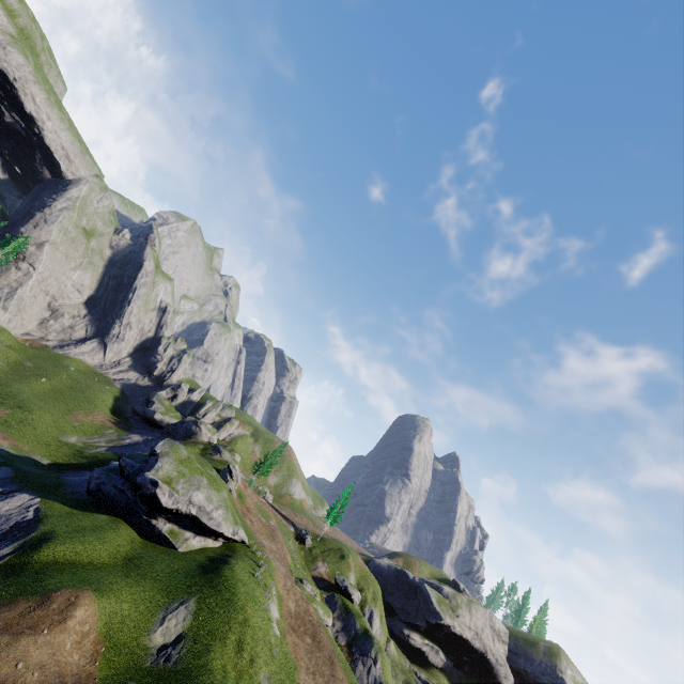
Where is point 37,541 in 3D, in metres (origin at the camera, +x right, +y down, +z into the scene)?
(-21.63, 14.18, 24.33)

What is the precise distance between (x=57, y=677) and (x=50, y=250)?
74638 mm

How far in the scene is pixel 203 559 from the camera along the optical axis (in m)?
29.8

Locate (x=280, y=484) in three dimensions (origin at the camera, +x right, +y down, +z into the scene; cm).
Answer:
(-1283, 2978, 7138)

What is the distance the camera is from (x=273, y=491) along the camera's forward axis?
69.1 meters

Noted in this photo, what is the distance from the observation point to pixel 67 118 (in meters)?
77.4

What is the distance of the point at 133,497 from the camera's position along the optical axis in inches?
1262

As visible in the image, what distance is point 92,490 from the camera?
32.8m

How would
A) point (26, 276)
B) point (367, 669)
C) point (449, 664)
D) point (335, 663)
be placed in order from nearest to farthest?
point (335, 663), point (367, 669), point (449, 664), point (26, 276)

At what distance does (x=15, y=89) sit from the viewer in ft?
217

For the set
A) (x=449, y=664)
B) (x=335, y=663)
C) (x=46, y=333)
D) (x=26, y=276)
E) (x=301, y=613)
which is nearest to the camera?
(x=335, y=663)

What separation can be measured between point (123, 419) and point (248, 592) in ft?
150

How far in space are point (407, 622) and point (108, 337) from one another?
76.7 m

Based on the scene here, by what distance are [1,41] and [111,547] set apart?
92.3 m

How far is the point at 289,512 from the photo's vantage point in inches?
2478

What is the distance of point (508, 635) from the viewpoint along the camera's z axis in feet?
194

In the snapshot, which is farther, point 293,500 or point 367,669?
point 293,500

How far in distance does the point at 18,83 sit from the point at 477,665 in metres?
133

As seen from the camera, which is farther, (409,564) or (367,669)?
(409,564)

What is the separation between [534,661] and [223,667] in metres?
66.5

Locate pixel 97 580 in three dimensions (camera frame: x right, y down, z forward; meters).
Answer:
(-16.31, 15.95, 22.84)

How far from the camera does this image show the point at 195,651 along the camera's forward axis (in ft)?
71.2

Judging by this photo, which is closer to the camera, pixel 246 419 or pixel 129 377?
pixel 129 377
